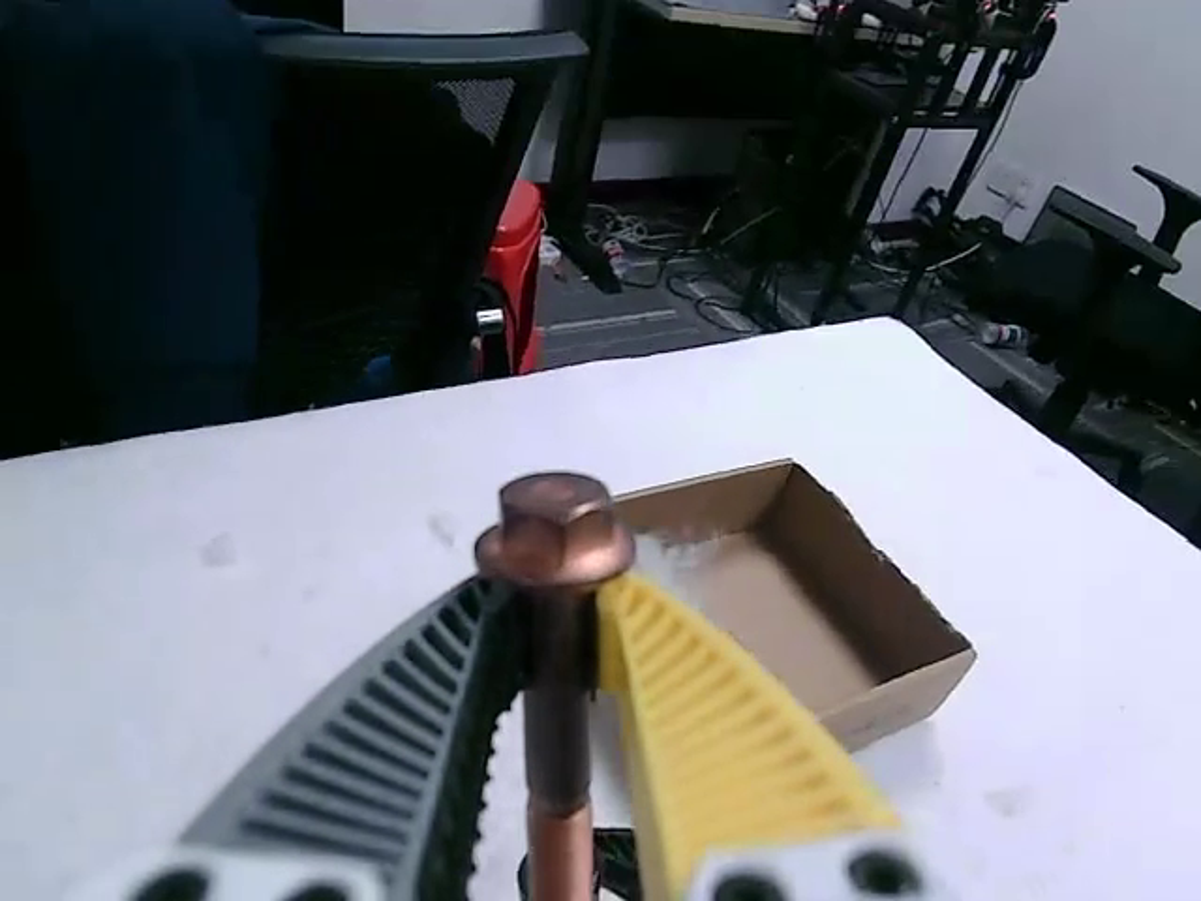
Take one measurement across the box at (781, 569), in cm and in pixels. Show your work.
Physical size ≈ 16.5 cm
Endpoints: (683, 482), (936, 707)
Apparent size = √((936 − 683)² + (707 − 482)²) = 339 px
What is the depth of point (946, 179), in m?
2.622
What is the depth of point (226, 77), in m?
0.469
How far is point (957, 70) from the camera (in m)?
1.882
